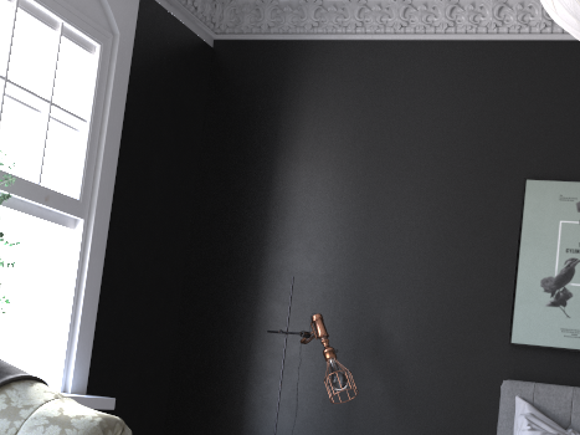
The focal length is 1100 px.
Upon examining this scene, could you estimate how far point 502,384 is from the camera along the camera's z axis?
22.4 feet

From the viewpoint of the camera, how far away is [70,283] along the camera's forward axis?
6236mm

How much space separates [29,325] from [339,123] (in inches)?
102

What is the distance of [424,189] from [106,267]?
216cm

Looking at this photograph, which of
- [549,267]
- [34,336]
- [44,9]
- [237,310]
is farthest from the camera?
[237,310]

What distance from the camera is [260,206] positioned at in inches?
304

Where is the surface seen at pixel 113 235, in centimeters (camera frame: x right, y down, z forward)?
(-110, 11, 683)

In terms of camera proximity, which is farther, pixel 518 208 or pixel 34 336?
pixel 518 208

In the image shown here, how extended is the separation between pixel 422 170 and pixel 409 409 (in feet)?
5.18

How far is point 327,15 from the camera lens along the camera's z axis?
7.74 m

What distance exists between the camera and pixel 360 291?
7363mm

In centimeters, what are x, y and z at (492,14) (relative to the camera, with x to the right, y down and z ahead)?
(133, -134, 734)

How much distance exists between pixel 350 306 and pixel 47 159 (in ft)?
7.90

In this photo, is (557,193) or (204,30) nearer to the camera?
(557,193)

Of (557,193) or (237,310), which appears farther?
(237,310)

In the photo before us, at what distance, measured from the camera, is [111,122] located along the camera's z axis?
21.2 ft

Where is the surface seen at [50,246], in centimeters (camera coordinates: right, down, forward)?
(-140, 17, 642)

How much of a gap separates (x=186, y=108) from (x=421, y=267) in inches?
77.9

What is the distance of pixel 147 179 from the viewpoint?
284 inches

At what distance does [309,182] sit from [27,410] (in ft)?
14.3

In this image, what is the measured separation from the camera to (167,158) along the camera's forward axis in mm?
7470

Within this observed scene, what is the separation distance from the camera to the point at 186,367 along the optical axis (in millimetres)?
7676

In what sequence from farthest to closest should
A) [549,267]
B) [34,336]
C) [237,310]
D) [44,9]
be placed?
1. [237,310]
2. [549,267]
3. [34,336]
4. [44,9]
